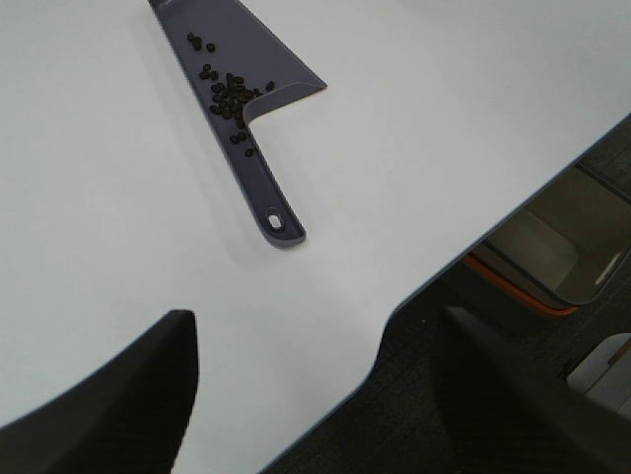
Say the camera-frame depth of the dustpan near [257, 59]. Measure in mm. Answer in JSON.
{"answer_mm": 479}
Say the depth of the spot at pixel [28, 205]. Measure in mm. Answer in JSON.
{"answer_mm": 418}
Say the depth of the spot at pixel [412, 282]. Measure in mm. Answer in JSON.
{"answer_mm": 363}
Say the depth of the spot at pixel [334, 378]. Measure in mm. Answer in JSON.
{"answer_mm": 332}
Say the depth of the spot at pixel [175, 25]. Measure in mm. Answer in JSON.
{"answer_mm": 509}
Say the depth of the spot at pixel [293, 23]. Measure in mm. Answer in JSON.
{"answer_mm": 509}
